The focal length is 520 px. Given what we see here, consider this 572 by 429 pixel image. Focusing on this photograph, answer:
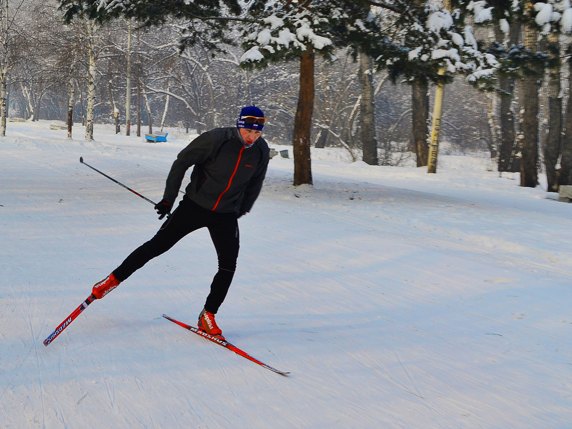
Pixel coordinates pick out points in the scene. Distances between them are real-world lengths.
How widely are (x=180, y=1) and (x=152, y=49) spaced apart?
3530 cm

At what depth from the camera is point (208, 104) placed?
59.7 meters

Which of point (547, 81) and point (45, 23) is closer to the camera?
point (547, 81)

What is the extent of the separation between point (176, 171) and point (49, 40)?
2923 cm

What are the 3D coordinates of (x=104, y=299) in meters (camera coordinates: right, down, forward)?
(-1.67, 0.78, 4.78)

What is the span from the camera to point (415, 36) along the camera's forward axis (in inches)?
465

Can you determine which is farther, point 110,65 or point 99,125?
point 99,125

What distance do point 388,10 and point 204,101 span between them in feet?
160

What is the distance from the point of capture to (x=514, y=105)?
4376 centimetres

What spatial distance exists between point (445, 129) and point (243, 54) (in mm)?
43902

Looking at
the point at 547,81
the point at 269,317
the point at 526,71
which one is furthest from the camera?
the point at 547,81

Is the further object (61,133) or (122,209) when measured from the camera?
(61,133)

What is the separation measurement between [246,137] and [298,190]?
9483 millimetres

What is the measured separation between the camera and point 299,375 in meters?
3.54

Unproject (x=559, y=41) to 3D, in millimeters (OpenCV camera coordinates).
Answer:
(6949, -4388, 13008)

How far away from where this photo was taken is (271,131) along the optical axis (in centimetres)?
6265

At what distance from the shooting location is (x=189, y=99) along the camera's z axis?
193ft

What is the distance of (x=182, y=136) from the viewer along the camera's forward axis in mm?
50160

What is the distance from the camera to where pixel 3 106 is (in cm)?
2769

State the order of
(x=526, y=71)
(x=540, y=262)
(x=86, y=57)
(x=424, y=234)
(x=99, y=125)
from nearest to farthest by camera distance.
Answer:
1. (x=540, y=262)
2. (x=424, y=234)
3. (x=526, y=71)
4. (x=86, y=57)
5. (x=99, y=125)

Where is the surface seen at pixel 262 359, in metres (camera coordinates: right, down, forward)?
(-0.17, 1.05, 3.76)

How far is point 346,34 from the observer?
41.7 feet

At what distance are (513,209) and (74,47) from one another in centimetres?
2422
